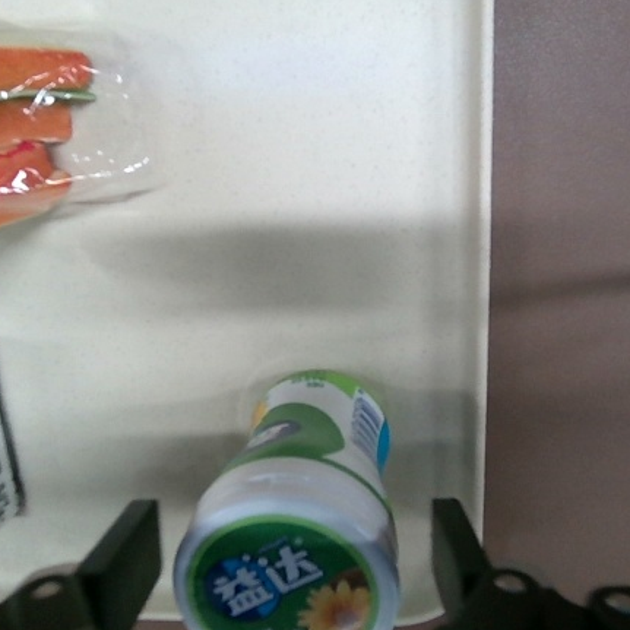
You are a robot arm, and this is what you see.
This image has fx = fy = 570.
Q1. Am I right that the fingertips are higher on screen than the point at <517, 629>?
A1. yes

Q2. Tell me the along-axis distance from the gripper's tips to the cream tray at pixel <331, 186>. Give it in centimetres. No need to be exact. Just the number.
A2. 4

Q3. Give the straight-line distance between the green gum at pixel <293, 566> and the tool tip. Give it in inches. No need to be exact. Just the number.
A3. 1

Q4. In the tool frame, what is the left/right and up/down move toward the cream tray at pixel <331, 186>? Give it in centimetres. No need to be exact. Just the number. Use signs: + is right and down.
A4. [1, -9]

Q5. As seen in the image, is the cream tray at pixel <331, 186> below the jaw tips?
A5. no

